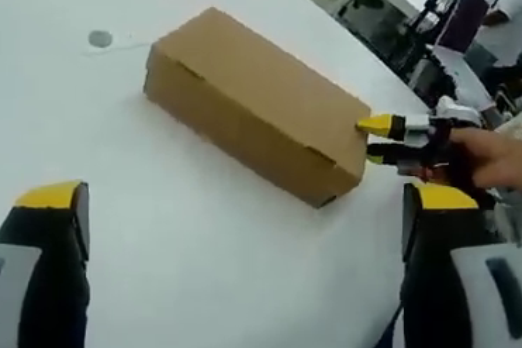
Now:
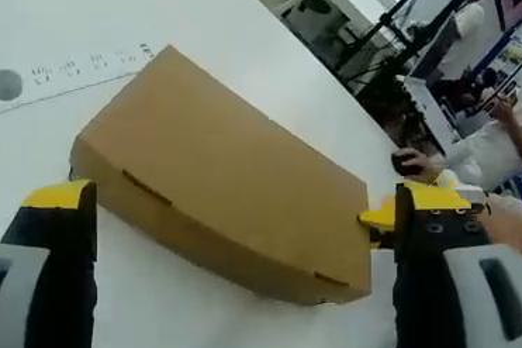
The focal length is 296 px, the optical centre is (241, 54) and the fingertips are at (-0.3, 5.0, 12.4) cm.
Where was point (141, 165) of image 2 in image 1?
[190, 60]
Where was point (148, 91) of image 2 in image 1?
[198, 26]
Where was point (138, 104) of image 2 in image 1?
[191, 32]
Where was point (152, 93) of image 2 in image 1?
[200, 28]
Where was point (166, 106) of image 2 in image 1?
[209, 35]
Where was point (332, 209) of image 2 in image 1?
[332, 113]
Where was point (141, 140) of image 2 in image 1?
[191, 49]
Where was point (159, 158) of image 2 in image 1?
[202, 59]
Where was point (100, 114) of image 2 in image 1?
[166, 35]
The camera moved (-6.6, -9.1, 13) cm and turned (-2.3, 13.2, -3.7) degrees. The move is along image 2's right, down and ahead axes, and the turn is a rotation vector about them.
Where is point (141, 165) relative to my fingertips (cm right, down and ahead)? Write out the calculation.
Same point in image 1: (190, 60)
Lens distortion: too large to triangulate
Estimated depth ≈ 19.0 cm
Right of the camera ≈ -7.1 cm
Down from the camera ≈ 7.8 cm
Offset = (right, down, depth) − fingertips = (-7.1, 7.8, 19.0) − (-0.3, 5.0, 12.4) = (-6.8, 2.8, 6.6) cm
Between the fingers? no
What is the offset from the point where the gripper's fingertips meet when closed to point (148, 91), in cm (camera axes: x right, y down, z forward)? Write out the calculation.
Same point in image 1: (198, 26)
Lens distortion: small
With the camera's turn undone = (198, 26) rotated by (2.3, -13.2, 3.7) degrees = (127, 7)
Shift in y = 7 − 91 = -84 px
Pixels from centre = 7 − 54 = -47 px
Depth = (focal length × move down − pixels from centre × move ahead) ÷ shift = (296 × (-9.1) − (-47) × 13) ÷ (-84) = (-2693.6 − (-611)) ÷ (-84) = -2082.6 ÷ (-84) = 24.8 cm
Right of the camera ≈ -8.1 cm
Down from the camera ≈ 3.2 cm
Offset = (right, down, depth) − fingertips = (-8.1, 3.2, 24.8) − (-0.3, 5.0, 12.4) = (-7.8, -1.8, 12.4) cm
Between the fingers? no
